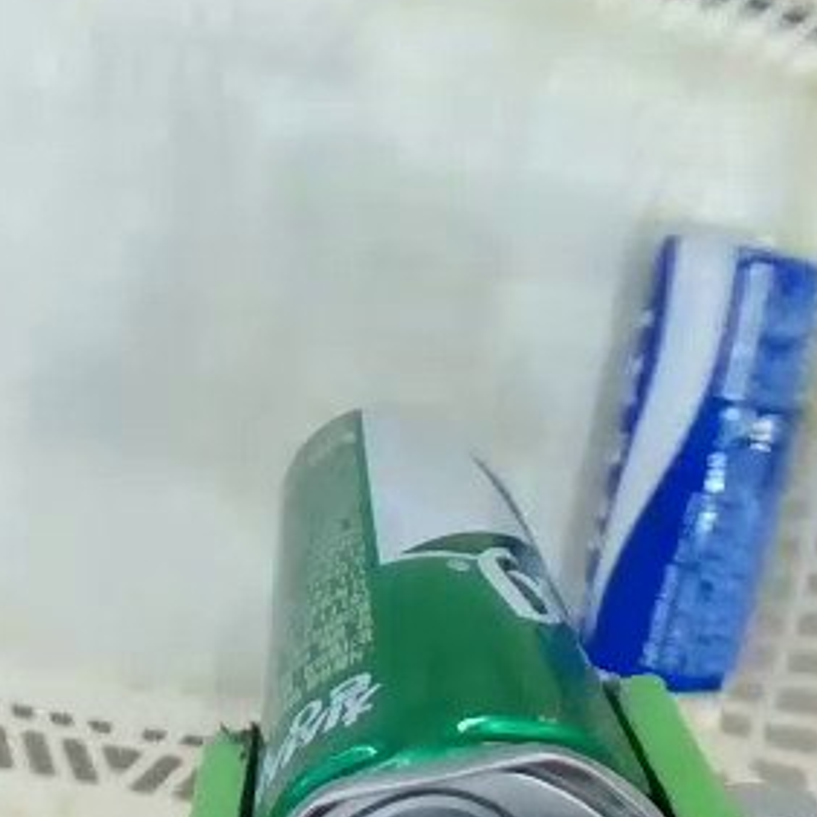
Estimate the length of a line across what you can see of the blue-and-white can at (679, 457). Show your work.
Actual size ≈ 4.8 cm
Edges: (619, 444), (780, 481)
Apparent size = √((780 − 619)² + (481 − 444)²) = 165 px
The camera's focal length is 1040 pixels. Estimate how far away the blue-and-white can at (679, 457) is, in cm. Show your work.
Distance from the camera = focal length × actual size / apparent size = 1040 × 4.8 / 165 = 30.3 cm
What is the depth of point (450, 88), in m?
0.304
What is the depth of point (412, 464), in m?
0.195
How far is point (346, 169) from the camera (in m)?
0.304
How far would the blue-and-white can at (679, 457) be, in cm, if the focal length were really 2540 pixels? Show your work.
Distance from the camera = focal length × actual size / apparent size = 2540 × 4.8 / 165 = 73.9 cm
